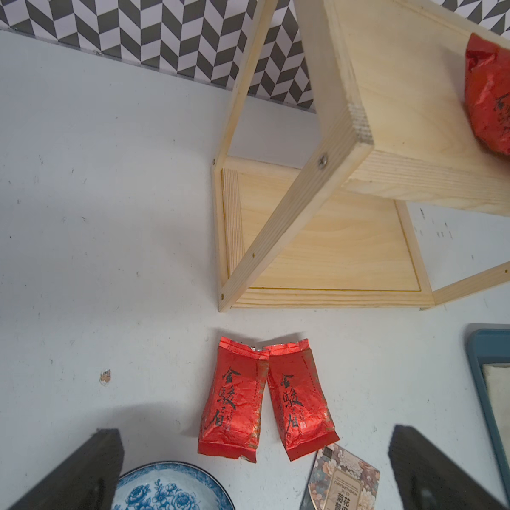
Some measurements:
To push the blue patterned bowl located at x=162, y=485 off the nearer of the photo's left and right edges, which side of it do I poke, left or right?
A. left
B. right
B
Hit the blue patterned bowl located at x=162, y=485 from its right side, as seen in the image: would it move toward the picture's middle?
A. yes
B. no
B
